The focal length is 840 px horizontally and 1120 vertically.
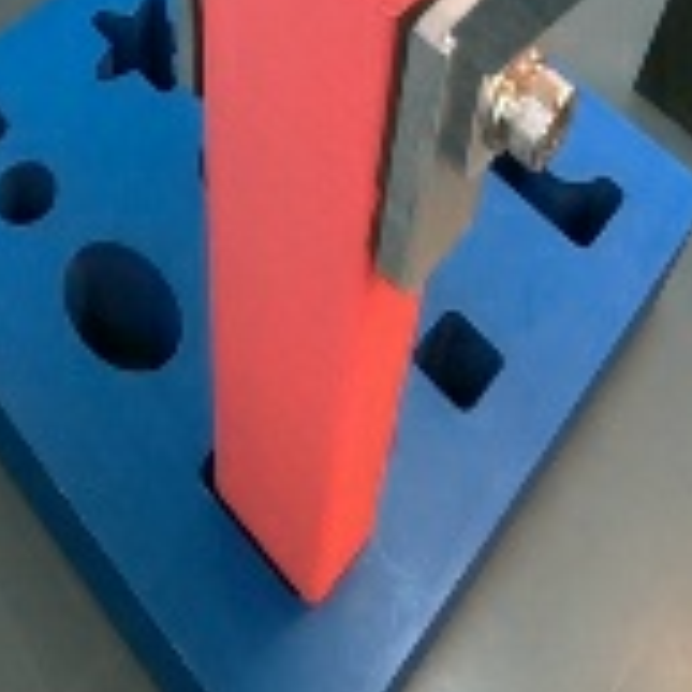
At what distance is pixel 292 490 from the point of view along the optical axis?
0.207 meters

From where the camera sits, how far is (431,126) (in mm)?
119

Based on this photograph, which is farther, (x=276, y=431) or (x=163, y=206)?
(x=163, y=206)

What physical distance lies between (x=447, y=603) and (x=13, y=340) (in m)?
0.144

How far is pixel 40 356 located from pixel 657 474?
0.222 meters

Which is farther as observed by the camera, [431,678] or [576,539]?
[576,539]

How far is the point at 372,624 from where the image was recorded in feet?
0.754

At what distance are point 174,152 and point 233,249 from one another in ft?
0.440

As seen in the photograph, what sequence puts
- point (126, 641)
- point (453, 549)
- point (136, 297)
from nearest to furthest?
point (453, 549), point (126, 641), point (136, 297)

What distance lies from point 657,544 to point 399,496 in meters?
0.114

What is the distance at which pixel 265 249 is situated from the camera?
16.3 cm

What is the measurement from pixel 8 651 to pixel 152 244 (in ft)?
0.357

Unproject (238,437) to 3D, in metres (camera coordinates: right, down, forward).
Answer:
(-0.028, 0.017, 0.214)

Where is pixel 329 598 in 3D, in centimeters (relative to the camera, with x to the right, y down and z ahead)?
(-0.5, 5.1, 23.1)

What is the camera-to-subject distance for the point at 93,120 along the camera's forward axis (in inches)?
11.70

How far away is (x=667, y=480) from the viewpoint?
323mm

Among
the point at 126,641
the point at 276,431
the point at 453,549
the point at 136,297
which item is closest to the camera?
the point at 276,431

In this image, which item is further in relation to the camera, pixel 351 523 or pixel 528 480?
pixel 528 480

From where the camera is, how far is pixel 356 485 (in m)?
0.208

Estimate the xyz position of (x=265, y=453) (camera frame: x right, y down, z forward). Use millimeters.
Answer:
(-20, 20, 207)

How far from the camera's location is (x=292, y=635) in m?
0.225

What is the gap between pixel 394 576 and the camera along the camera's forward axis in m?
0.237

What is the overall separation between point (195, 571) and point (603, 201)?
0.189m
